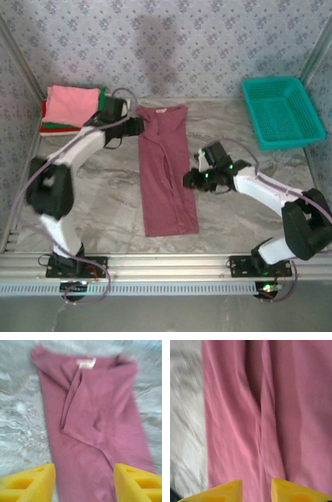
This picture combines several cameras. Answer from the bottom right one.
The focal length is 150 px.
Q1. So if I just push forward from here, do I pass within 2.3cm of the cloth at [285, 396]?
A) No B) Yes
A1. A

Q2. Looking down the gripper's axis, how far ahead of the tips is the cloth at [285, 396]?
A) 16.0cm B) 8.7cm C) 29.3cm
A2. B

